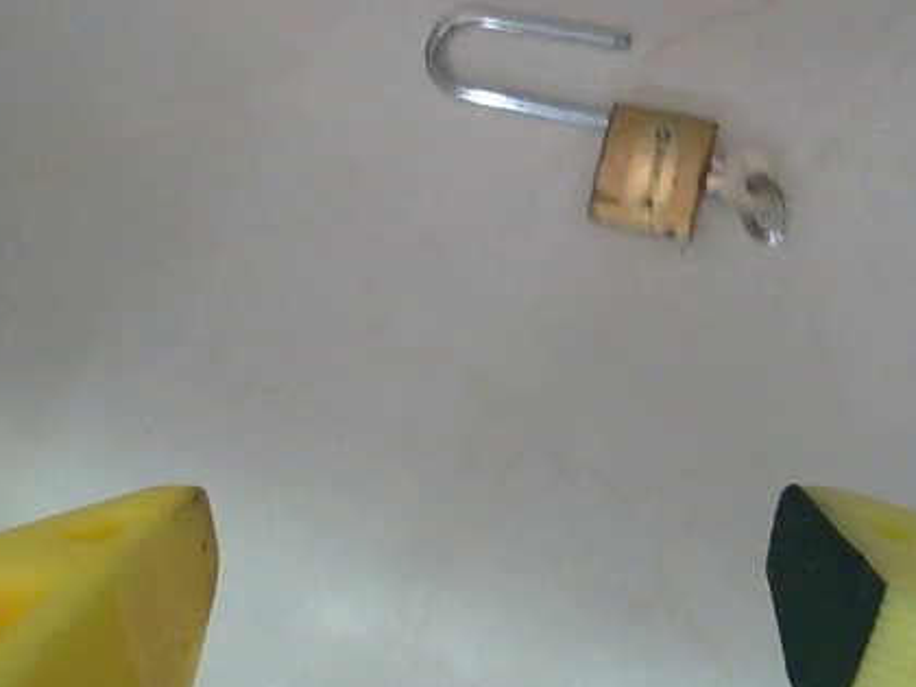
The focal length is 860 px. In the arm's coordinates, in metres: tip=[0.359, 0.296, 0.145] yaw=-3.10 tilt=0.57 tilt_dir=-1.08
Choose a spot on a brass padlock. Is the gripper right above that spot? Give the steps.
Brass padlock: at (653, 164)
Where the gripper would land: (630, 376)
Offset right in the picture ≈ 0.007 m
Offset up in the picture ≈ 0.053 m
Picture right, in the arm's axes = (cos(yaw), sin(yaw)) = (cos(-3.10), sin(-3.10)) = (-0.999, -0.042)
Picture up, in the arm's axes = (-sin(yaw), cos(yaw)) = (0.042, -0.999)
Move = offset right * picture right + offset up * picture up = 0.007 * (-0.999, -0.042) + 0.053 * (0.042, -0.999) = (-0.005, -0.053) m
Target = tip + move = (0.359, 0.296) + (-0.005, -0.053) = (0.354, 0.243) m
Length of the move = sqrt((-0.005)^2 + (-0.053)^2) = 0.053 m
Lined up (within 0.02 m)? 0.053 >= 0.02, so no
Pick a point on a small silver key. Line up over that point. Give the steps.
Small silver key: at (751, 199)
Where the gripper would land: (630, 376)
Offset right in the picture ≈ 0.030 m
Offset up in the picture ≈ 0.045 m
Picture right, in the arm's axes = (cos(yaw), sin(yaw)) = (cos(-3.10), sin(-3.10)) = (-0.999, -0.042)
Picture up, in the arm's axes = (-sin(yaw), cos(yaw)) = (0.042, -0.999)
Move = offset right * picture right + offset up * picture up = 0.030 * (-0.999, -0.042) + 0.045 * (0.042, -0.999) = (-0.028, -0.046) m
Target = tip + move = (0.359, 0.296) + (-0.028, -0.046) = (0.331, 0.250) m
Length of the move = sqrt((-0.028)^2 + (-0.046)^2) = 0.054 m
Lined up before moving (within 0.02 m)? 0.054 >= 0.02, so no
